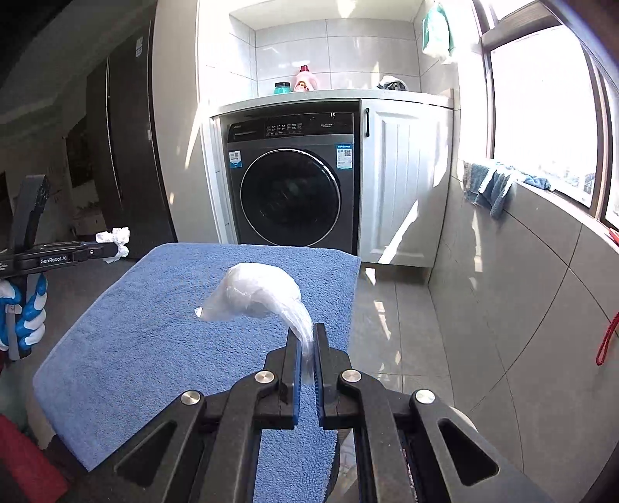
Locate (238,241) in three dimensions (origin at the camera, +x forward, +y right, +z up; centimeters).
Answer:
(131.3, -38.2, 15.9)

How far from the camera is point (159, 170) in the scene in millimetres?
1101

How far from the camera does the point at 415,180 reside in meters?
0.914

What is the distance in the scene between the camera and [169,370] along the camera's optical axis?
0.290m

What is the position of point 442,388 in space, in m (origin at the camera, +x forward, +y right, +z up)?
(0.679, 0.494, -0.428)

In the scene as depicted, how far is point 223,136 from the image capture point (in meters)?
0.994

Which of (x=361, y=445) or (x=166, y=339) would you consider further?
(x=166, y=339)

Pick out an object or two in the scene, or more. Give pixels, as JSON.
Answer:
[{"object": "clear plastic bag", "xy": [259, 296]}]

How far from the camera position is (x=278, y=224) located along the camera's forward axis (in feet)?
3.728

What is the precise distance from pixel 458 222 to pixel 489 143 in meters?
0.382

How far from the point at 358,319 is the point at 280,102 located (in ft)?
3.371

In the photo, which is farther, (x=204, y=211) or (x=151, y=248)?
(x=151, y=248)

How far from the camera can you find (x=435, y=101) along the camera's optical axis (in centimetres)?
69.2

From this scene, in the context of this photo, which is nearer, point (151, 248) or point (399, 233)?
point (399, 233)

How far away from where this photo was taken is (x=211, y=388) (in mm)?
269

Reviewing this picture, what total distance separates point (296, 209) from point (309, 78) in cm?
94.2

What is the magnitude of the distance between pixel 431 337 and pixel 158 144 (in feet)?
5.376

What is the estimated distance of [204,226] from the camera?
118.2 cm
